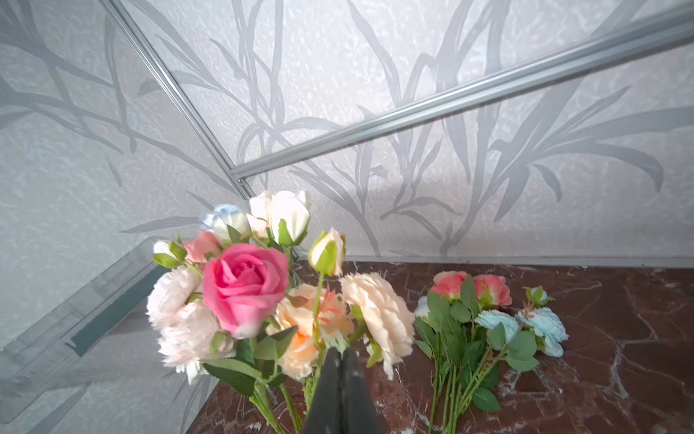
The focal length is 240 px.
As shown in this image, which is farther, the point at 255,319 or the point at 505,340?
the point at 505,340

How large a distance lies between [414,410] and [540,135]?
0.521 meters

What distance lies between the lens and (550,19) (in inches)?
13.57

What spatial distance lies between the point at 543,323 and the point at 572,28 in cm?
41.6

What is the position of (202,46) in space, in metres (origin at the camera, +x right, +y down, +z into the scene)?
(-0.333, -0.397, 0.601)

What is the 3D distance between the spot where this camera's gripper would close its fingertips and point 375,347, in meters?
0.106

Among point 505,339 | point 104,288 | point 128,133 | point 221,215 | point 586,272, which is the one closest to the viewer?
point 221,215

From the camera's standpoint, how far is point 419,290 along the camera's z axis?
2.065 feet

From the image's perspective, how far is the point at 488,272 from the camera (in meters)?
0.578

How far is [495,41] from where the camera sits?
38.2cm

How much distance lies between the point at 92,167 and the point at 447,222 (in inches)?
34.29

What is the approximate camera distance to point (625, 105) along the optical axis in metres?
0.366

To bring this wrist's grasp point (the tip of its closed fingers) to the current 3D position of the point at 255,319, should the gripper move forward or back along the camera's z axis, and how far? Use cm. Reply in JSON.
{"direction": "forward", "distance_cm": 6.2}

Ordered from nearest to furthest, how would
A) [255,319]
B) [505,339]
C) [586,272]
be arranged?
[255,319]
[505,339]
[586,272]

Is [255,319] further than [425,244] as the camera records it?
No

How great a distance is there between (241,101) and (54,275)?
0.553m

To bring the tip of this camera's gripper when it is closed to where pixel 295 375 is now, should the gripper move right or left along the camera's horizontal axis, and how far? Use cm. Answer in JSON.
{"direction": "left", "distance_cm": 3.3}

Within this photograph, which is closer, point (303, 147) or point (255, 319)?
point (255, 319)

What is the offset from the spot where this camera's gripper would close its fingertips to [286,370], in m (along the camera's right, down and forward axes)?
(-0.040, 0.063, 0.102)

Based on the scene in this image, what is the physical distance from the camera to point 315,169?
2.300 feet

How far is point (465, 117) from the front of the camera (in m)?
0.464

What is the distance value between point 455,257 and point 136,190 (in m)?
0.863

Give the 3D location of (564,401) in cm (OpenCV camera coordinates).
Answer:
(34.8, 26.2, 37.4)

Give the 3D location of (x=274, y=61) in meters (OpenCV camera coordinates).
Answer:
(-0.142, -0.333, 0.551)

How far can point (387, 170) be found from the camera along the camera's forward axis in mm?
607

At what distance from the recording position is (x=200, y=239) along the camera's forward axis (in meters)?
0.306

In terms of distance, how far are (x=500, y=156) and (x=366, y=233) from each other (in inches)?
16.11
